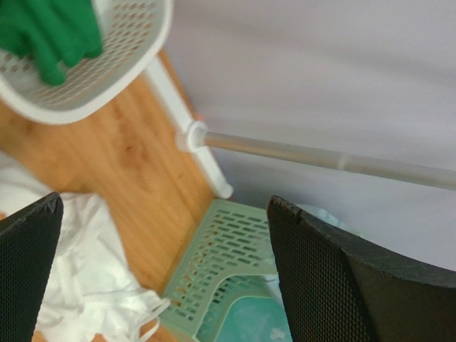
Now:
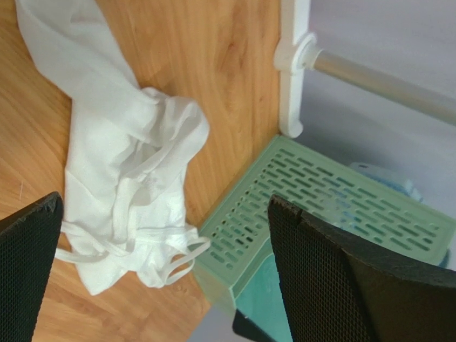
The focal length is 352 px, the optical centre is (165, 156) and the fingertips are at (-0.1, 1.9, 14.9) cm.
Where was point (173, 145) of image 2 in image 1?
[84, 227]
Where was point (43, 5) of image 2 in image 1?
out of view
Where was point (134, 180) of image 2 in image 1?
[63, 256]
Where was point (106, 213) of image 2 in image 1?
[54, 286]
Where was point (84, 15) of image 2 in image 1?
out of view
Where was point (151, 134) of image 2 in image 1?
[69, 223]
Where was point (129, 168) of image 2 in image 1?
[59, 249]
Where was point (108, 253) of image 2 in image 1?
[64, 317]
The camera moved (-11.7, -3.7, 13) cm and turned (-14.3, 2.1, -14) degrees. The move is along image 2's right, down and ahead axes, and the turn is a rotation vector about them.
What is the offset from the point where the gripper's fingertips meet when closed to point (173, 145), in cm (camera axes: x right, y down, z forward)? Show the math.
Match in image 1: (84, 227)
Lens distortion: small
Corrected for the turn = (84, 227) rotated by (14.3, -2.1, 14) degrees = (67, 116)
Parallax in x = 67 - 173 = -106 px
Pixels from centre = 67 - 165 = -98 px
Depth = (focal length * move right - pixels from centre * move ahead) / parallax = (352 * (-11.7) - (-98) * 13) / (-106) = (-4118.4 - (-1274)) / (-106) = -2844.4 / (-106) = 26.8 cm
Right of the camera = (x - centre x) * depth / focal length = (173 - 165) * 26.8 / 352 = 0.6 cm
Down from the camera = (y - centre y) * depth / focal length = (145 - 156) * 26.8 / 352 = -0.8 cm
Offset = (right, down, depth) - fingertips = (0.6, -0.8, 26.8) - (-0.1, 1.9, 14.9) = (0.7, -2.7, 11.9) cm
Between the fingers? no
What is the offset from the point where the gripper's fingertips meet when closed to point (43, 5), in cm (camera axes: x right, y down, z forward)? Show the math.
Match in image 1: out of view, so can't triangulate
Depth by eye ≈ 16.9 cm
Right of the camera ≈ -5.9 cm
Down from the camera ≈ -7.4 cm
Offset = (right, down, depth) - fingertips = (-5.9, -7.4, 16.9) - (-0.1, 1.9, 14.9) = (-5.8, -9.3, 2.0) cm
Between the fingers? no
